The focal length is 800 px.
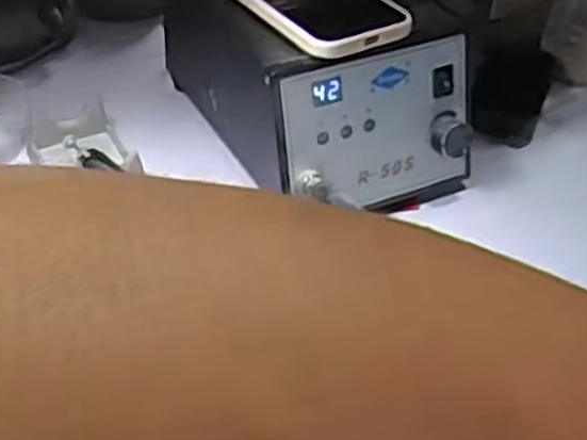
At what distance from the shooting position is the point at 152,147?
0.596m

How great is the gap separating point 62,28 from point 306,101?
30.5cm

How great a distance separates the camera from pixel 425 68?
0.529 m

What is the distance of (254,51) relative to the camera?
1.702ft

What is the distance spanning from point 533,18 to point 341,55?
0.937ft

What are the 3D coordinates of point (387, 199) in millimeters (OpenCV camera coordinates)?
(63, -14, 549)

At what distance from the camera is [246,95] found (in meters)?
0.528

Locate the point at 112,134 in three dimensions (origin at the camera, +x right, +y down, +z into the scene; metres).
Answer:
(-0.139, -0.066, 0.601)

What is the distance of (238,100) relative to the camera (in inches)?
21.35

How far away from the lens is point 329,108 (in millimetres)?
503

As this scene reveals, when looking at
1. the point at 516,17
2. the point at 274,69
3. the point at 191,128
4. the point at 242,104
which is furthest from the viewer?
the point at 516,17

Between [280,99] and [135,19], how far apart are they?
31.0 centimetres

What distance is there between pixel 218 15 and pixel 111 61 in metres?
0.172

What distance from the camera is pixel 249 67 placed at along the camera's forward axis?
524 mm

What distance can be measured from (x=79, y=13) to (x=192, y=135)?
22.7cm

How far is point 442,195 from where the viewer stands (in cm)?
57.8

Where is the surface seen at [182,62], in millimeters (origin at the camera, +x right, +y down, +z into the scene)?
(-89, -127, 632)

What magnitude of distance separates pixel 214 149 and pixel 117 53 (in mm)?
174

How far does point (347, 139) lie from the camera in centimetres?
51.5

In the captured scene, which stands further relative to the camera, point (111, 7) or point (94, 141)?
point (111, 7)

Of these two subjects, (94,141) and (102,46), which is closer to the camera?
(94,141)

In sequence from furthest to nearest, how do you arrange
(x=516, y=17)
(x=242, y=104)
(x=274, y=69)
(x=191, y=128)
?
(x=516, y=17)
(x=191, y=128)
(x=242, y=104)
(x=274, y=69)
